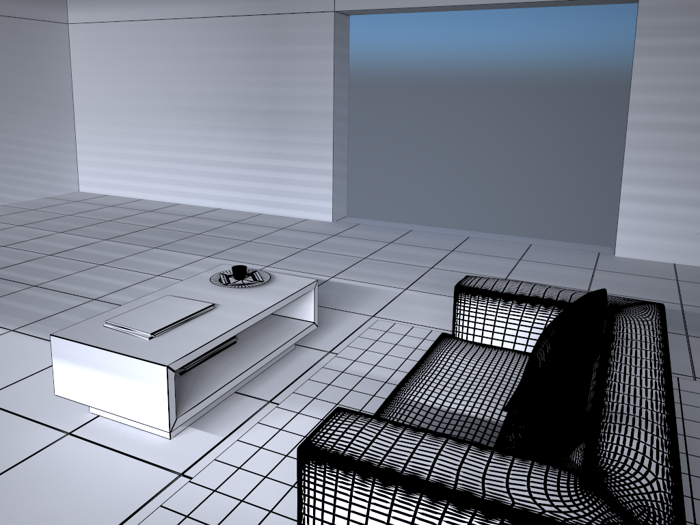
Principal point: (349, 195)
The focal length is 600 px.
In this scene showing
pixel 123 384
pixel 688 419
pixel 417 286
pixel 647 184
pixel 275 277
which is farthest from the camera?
pixel 647 184

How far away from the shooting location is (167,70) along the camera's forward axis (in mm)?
7262

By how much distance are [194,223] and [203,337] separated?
3.99m

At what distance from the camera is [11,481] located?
7.28 feet

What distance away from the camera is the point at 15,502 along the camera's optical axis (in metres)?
2.11

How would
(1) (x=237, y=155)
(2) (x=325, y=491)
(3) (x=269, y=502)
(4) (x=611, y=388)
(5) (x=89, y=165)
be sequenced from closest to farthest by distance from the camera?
(2) (x=325, y=491)
(4) (x=611, y=388)
(3) (x=269, y=502)
(1) (x=237, y=155)
(5) (x=89, y=165)

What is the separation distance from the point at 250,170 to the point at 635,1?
4.25 meters

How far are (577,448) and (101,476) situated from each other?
67.3 inches

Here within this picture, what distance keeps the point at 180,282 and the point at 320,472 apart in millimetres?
1978

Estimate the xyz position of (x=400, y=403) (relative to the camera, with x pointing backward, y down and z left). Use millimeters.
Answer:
(-2201, 760, -186)

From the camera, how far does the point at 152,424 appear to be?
7.83 ft

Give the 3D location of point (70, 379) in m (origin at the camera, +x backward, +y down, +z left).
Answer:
(-2.56, 0.78, 1.19)

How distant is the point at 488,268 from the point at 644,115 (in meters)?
1.88

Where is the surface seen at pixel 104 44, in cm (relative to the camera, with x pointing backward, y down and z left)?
(-763, -192, 310)

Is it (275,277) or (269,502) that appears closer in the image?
(269,502)

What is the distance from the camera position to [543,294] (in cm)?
267

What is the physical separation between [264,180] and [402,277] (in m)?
2.73

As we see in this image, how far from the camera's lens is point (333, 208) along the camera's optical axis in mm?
6590

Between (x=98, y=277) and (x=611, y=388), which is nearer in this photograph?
(x=611, y=388)

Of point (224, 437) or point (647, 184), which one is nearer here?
point (224, 437)

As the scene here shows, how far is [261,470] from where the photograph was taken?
2298 millimetres

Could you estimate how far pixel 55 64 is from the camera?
773 cm

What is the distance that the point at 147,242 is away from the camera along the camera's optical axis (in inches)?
222
